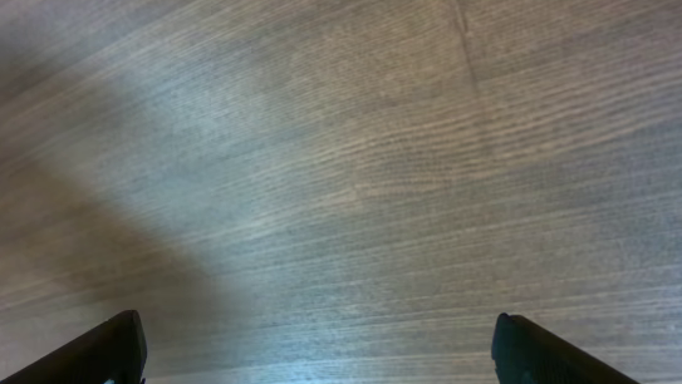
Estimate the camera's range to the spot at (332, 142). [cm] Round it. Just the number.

23

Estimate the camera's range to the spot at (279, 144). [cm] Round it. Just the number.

24

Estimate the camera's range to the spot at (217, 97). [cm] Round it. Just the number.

25

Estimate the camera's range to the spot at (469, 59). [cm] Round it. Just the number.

21

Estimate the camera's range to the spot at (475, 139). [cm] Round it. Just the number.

21

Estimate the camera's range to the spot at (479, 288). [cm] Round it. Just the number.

22

